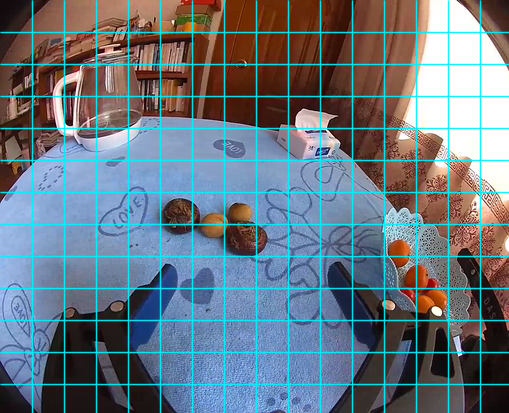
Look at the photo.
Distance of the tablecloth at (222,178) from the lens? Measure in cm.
28.2 centimeters

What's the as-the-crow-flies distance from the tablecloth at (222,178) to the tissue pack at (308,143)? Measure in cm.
19.8 centimeters

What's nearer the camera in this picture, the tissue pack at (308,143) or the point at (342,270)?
the point at (342,270)

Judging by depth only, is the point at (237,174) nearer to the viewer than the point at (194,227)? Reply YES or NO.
NO

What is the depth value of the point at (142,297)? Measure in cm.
7.2 centimeters

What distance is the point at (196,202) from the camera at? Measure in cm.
23.4 centimeters

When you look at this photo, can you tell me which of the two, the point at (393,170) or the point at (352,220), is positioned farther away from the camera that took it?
the point at (393,170)

